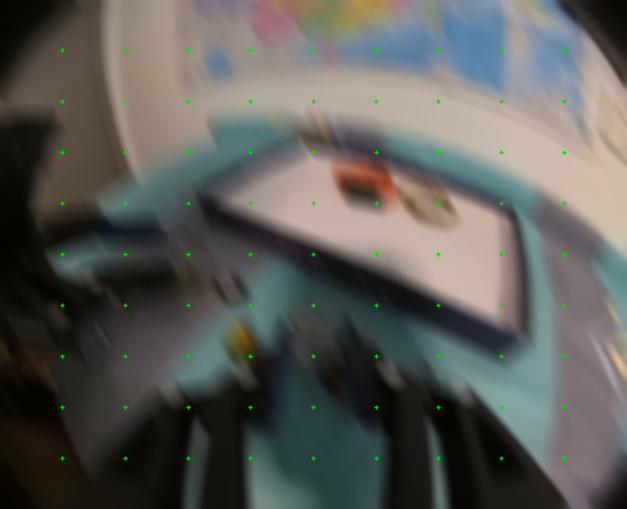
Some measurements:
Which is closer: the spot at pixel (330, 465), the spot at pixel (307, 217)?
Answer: Should be the spot at pixel (330, 465).
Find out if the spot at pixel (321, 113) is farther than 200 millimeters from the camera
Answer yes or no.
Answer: Yes.
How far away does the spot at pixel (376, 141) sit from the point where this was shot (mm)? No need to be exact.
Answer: Looks like 330 millimeters.
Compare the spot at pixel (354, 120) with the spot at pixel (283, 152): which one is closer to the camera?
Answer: That would be the spot at pixel (283, 152).
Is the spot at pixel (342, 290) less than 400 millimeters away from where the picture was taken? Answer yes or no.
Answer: Yes.
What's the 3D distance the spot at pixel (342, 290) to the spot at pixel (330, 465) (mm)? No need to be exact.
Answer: That's roughly 114 millimeters.
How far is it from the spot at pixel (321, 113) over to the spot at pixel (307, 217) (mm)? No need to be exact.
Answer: About 271 millimeters.
